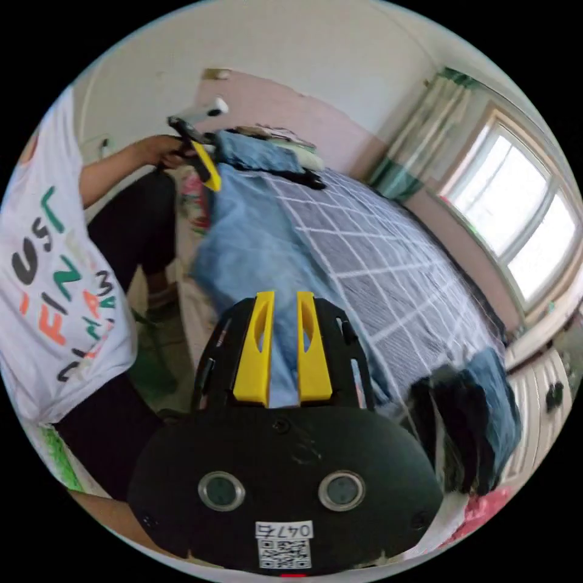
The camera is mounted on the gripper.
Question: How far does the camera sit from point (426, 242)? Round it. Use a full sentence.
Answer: In camera coordinates, point (426, 242) has a depth of 129 centimeters.

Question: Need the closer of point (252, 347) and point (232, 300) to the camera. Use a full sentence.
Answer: In the comparison between point (252, 347) and point (232, 300), the closer to the camera is point (252, 347).

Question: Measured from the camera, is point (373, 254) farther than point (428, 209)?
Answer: nope

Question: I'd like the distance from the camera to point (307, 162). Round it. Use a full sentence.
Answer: The camera sees point (307, 162) at a depth of 96 centimeters.

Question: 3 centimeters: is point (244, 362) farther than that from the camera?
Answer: yep

